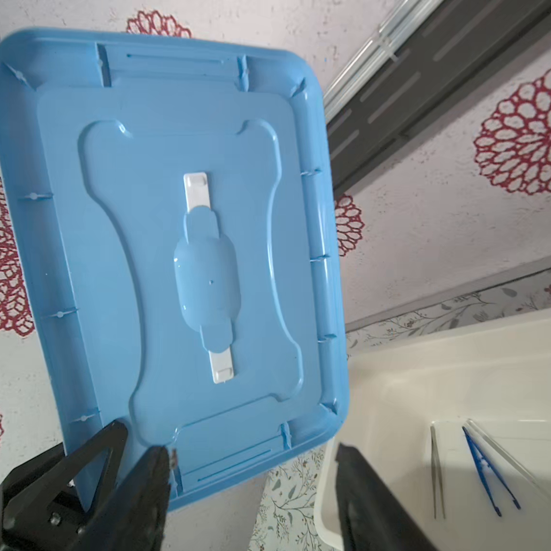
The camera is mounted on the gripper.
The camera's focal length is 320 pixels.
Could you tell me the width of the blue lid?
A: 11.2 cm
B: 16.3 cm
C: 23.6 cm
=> C
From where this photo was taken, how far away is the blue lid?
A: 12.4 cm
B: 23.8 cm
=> B
